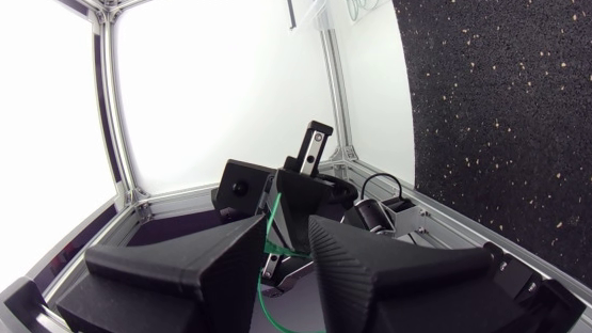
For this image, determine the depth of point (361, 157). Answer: 75.1 centimetres
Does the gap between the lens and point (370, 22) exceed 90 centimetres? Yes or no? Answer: No
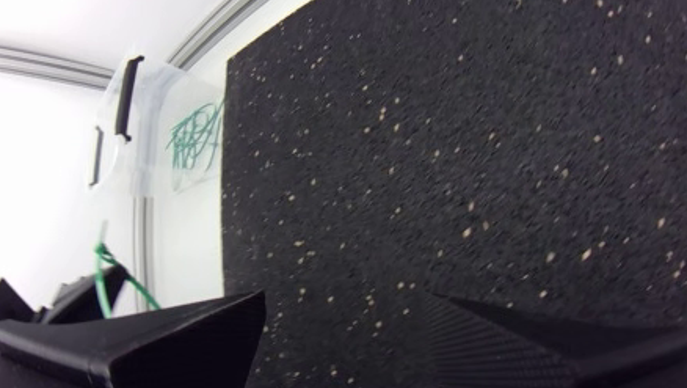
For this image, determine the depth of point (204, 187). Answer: 55.2 centimetres
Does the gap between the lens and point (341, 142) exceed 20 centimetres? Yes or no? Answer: Yes
